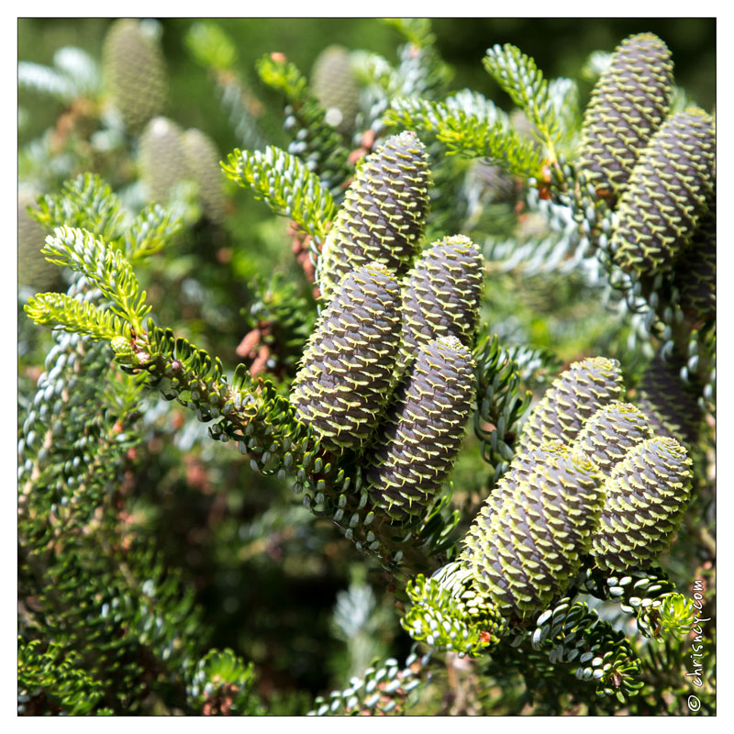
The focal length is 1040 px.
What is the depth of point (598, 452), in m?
0.316
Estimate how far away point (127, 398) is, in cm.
38.2
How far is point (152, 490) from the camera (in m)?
0.489
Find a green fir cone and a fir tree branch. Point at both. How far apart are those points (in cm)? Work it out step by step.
Green fir cone: at (350, 360), depth: about 30.3 cm
Fir tree branch: at (283, 186), depth: about 35.4 cm
Offset across the image: about 6.4 cm
Depth offset = 35.4 - 30.3 = 5.1 cm
Straight-line distance = sqrt(offset across the image^2 + depth offset^2) = sqrt(6.4^2 + 5.1^2) = 8.2 cm
